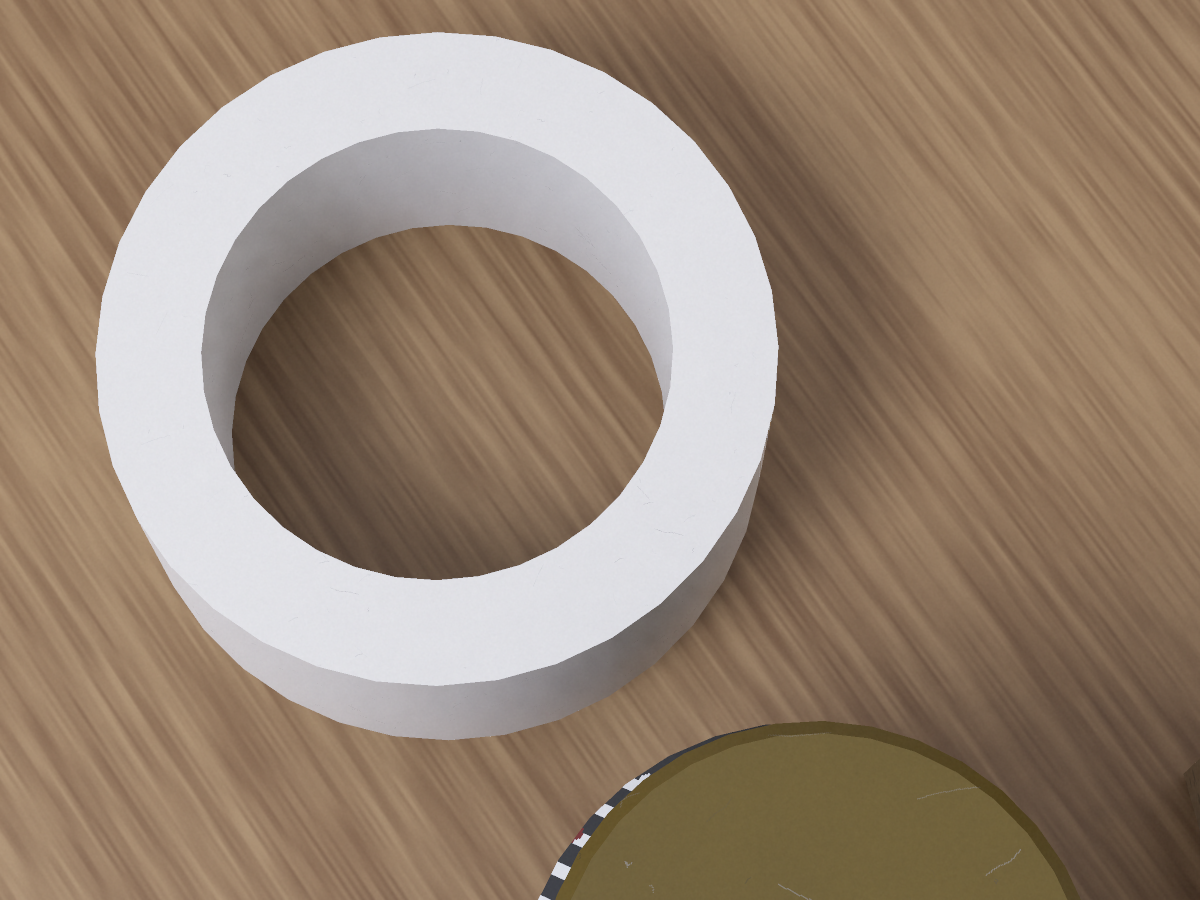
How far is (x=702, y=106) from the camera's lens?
59.0 cm

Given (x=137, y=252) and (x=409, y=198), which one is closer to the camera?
(x=137, y=252)

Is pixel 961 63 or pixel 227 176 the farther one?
pixel 961 63

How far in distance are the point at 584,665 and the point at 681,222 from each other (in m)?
0.07

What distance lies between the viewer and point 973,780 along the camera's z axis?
430 mm

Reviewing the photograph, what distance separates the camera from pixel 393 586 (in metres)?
0.52

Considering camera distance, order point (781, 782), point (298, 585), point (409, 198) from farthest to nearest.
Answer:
point (409, 198), point (298, 585), point (781, 782)

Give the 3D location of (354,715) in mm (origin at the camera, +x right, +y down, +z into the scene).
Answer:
(-41, 45, 550)

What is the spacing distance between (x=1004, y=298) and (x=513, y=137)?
0.326 feet

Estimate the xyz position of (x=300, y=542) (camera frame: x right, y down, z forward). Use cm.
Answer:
(-4.7, 1.5, 51.9)

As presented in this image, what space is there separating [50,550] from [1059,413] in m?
0.18

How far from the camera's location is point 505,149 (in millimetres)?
543

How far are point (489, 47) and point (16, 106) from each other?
9.9 centimetres

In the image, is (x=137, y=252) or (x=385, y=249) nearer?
(x=137, y=252)

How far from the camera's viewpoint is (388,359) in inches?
22.74

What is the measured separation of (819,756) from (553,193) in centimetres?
15.4

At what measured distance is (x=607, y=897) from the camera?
16.75 inches

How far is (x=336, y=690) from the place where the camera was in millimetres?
531

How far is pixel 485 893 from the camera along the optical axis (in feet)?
1.81

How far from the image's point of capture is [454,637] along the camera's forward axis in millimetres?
516

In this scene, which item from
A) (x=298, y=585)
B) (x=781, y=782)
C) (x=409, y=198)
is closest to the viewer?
(x=781, y=782)

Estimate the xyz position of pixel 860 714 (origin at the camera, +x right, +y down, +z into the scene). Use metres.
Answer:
(0.045, 0.045, 0.561)

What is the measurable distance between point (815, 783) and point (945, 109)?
195 millimetres
